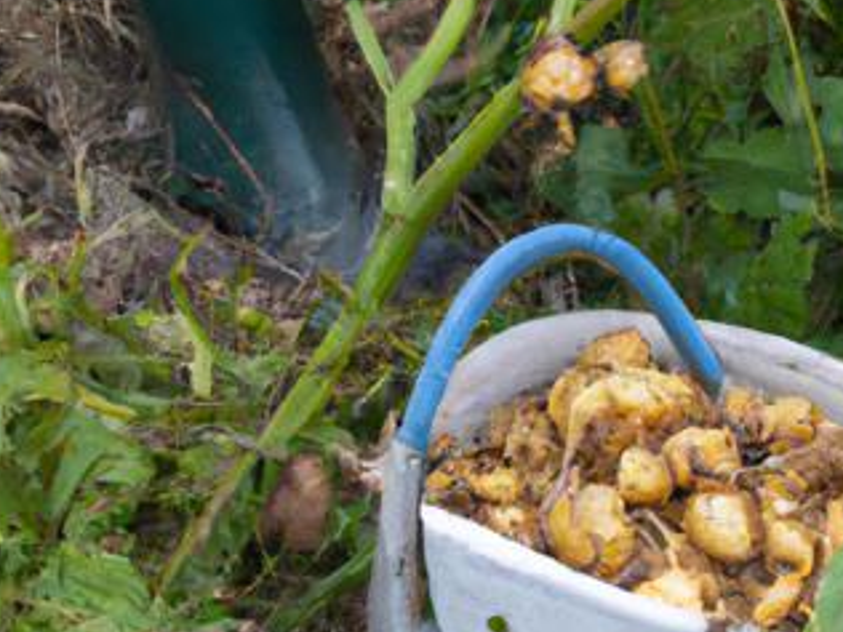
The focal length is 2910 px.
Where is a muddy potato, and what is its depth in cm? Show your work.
Pixel: (630, 409)
Edge pixels: (566, 428), (697, 390)
Size in the image = sqrt((697 - 566)**2 + (428 - 390)**2) = 136 px
Real size ~ 6.6 cm
Depth = focal length * real size / size in the image = 2910 * 6.6 / 136 = 141.2 cm
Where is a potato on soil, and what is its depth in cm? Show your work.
Pixel: (297, 505)
Edge pixels: (286, 548), (310, 454)
Size in the image = sqrt((310 - 286)**2 + (548 - 454)**2) = 97 px
Real size ~ 5.1 cm
Depth = focal length * real size / size in the image = 2910 * 5.1 / 97 = 153.0 cm
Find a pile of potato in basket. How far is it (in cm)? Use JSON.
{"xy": [668, 486], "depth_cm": 139.4}
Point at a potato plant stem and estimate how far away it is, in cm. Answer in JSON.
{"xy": [478, 142], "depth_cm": 156.5}
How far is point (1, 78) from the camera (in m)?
2.119
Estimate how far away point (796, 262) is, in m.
1.602
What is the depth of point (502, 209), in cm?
193.5
